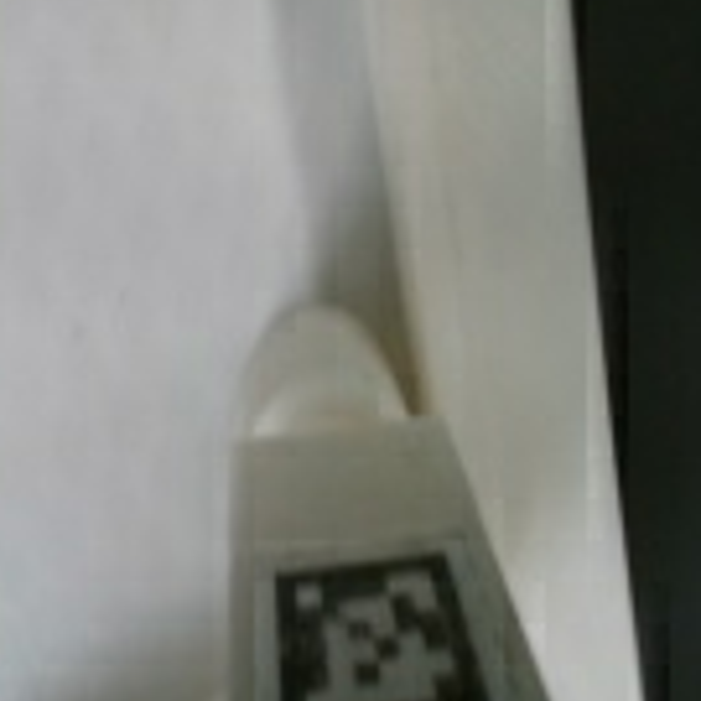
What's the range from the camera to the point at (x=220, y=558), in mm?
150 mm.
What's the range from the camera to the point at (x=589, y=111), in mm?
150 mm.
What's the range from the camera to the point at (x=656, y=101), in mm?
151 mm.
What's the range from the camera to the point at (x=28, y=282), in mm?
141 mm.
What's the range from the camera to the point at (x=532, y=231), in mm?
122 mm.
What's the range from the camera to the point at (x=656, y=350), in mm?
157 mm.
